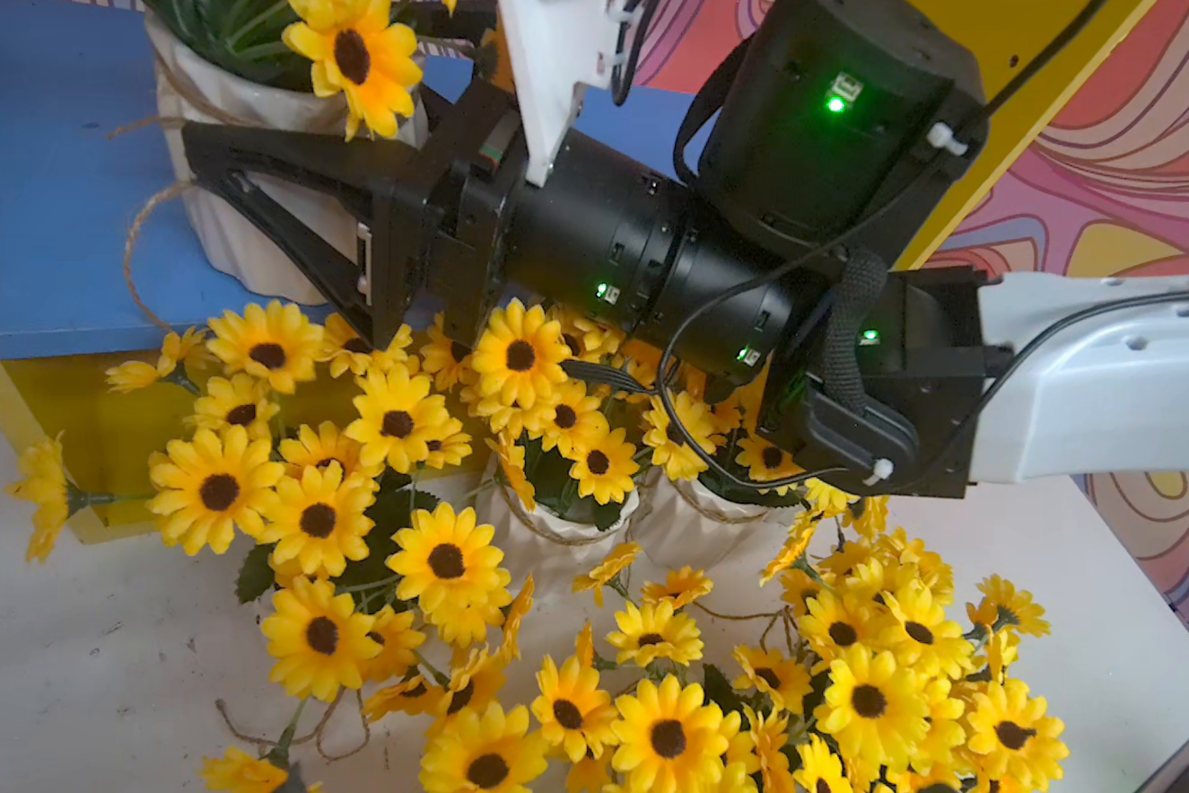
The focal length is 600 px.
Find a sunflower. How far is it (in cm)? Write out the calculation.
Pixel: (217, 478)
Opposite edges: (192, 439), (235, 528)
Size in the image = sqrt((235 - 192)^2 + (528 - 439)^2) = 99 px
Real size: about 2.9 cm
Distance = focal length * real size / size in the image = 600 * 2.9 / 99 = 17.6 cm
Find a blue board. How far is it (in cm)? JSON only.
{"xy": [74, 182], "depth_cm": 23.7}
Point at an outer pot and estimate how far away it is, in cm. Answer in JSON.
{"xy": [199, 92], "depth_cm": 18.8}
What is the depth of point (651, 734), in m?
0.199
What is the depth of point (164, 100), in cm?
19.5
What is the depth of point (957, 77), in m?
0.155
